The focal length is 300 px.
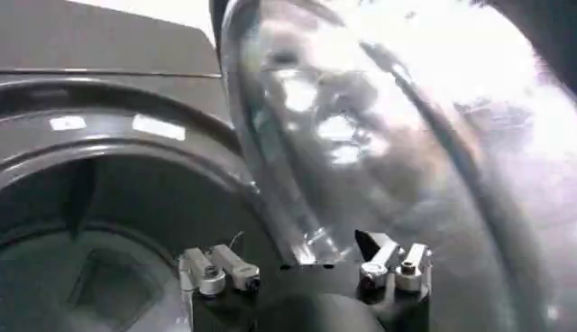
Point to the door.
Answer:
[361, 135]

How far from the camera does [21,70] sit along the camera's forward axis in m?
0.336

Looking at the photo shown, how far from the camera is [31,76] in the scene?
0.341m

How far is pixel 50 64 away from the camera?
14.19 inches

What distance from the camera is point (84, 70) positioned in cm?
38.8
